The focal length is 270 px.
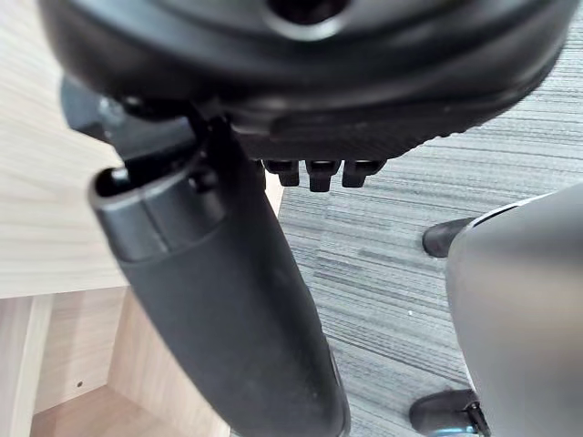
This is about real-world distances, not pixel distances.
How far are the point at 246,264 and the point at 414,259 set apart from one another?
0.556 meters

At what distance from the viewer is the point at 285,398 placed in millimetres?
75

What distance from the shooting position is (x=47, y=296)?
0.874ft

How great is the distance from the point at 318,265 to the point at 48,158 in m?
0.490

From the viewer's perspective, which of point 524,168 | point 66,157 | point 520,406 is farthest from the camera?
point 524,168

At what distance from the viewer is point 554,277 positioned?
85mm

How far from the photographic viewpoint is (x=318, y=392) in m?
0.082

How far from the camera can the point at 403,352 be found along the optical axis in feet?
1.806

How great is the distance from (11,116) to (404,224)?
585mm

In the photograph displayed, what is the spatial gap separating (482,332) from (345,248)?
0.505 m

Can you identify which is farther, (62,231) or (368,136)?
(62,231)

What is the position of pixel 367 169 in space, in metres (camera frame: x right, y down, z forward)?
(0.029, -0.020, 0.111)

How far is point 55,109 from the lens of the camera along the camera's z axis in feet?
0.857

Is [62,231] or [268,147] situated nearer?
[268,147]

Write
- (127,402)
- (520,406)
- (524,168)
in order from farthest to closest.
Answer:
(127,402)
(524,168)
(520,406)

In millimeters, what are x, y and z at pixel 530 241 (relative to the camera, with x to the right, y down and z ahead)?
(80, 7, 94)

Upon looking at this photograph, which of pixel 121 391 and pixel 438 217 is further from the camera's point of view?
pixel 121 391

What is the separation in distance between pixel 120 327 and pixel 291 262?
83.9cm

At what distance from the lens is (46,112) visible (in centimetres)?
25.8

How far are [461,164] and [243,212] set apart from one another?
23.18 inches

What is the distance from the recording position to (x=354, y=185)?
0.447ft

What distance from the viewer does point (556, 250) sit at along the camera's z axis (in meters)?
0.087

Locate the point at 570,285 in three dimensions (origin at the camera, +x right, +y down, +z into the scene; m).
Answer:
(0.082, 0.020, 0.081)
